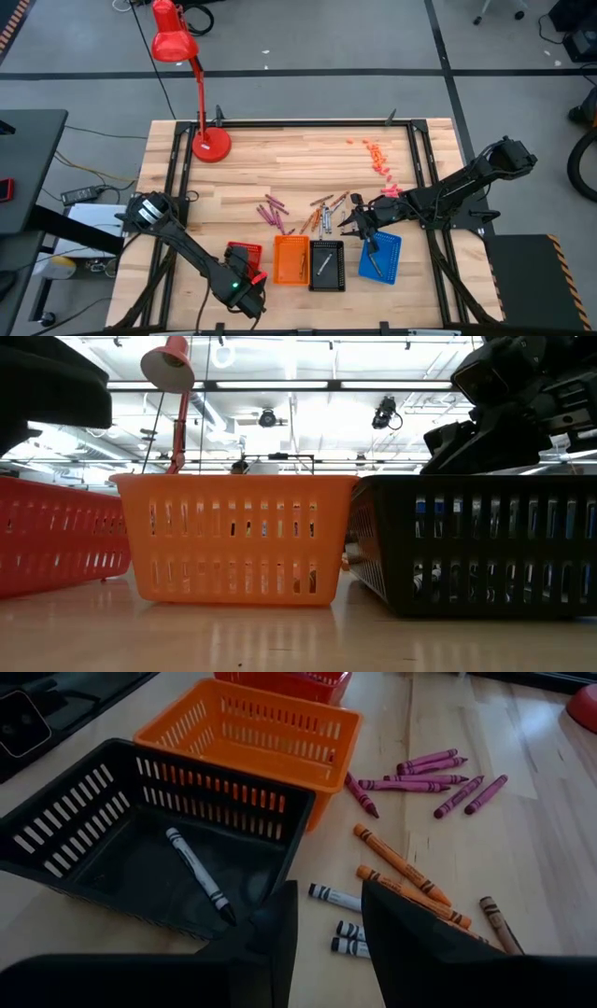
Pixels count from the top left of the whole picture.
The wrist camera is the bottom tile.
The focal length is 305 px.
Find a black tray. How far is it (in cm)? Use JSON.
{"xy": [141, 822], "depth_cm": 23.3}
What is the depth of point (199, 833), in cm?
23.3
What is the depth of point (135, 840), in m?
0.223
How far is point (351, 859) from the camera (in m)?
0.235
